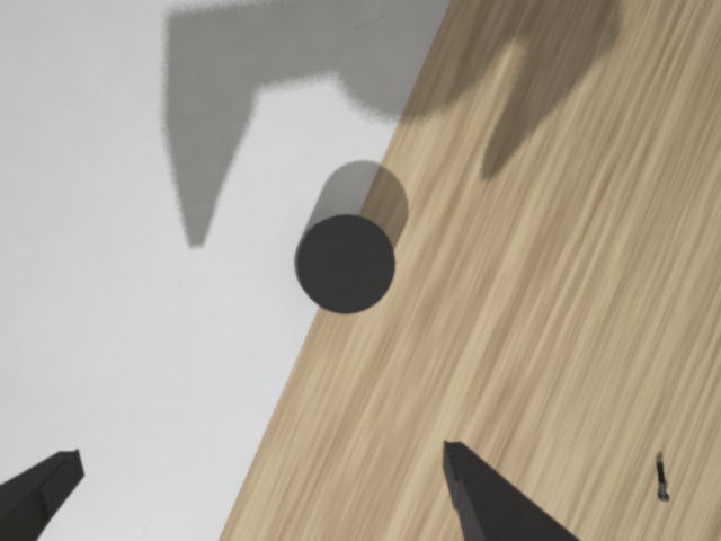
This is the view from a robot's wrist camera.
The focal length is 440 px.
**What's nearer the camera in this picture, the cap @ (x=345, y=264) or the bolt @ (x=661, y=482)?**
The cap is closer.

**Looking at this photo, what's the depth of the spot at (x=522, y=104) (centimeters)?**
It's 18.6 centimeters away.

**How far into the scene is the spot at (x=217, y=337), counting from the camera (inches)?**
That's 6.6 inches.

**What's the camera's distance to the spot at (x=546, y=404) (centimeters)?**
It's 19.7 centimeters away.

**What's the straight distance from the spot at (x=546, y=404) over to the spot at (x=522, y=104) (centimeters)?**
13.0 centimeters or so.

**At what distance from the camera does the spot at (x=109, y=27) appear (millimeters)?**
The camera is 153 millimeters from the spot at (x=109, y=27).

